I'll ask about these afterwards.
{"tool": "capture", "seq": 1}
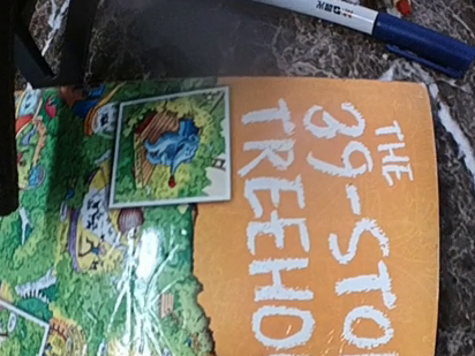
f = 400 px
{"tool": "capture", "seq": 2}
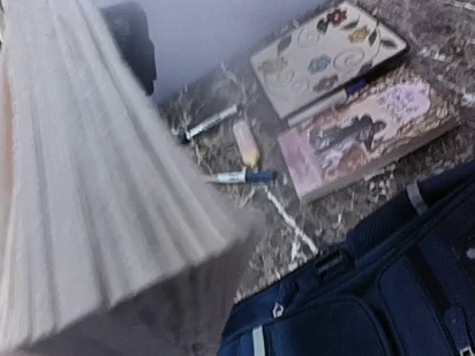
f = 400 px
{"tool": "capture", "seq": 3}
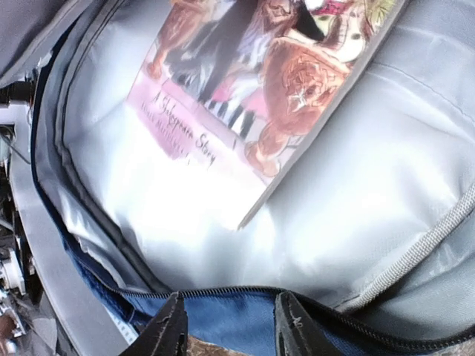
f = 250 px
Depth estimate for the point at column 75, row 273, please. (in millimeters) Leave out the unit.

395

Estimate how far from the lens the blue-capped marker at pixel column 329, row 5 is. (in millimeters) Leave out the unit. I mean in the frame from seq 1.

146

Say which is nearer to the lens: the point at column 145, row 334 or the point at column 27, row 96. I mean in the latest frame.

point at column 145, row 334

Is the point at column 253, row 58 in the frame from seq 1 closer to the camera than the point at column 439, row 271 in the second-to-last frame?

yes

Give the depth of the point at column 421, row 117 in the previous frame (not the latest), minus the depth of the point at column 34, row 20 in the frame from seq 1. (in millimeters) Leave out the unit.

203

